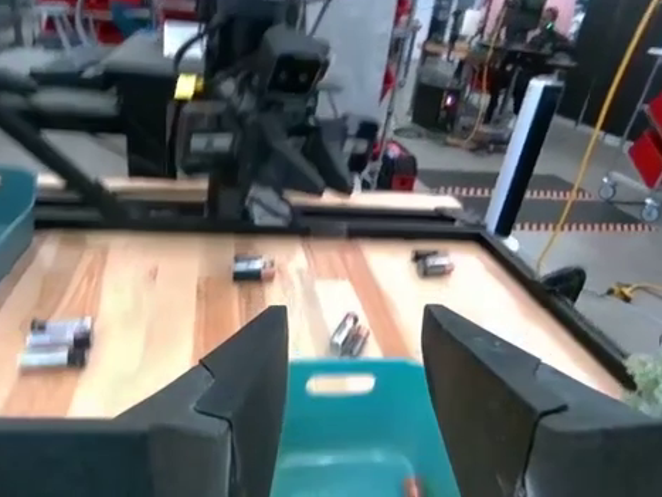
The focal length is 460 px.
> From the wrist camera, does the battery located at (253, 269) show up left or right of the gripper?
Left, I think.
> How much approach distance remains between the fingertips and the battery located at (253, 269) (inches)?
15.0 inches in the pointing direction.
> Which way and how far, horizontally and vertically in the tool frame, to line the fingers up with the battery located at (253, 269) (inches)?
It's 2.9 inches to the left and 5.8 inches down.
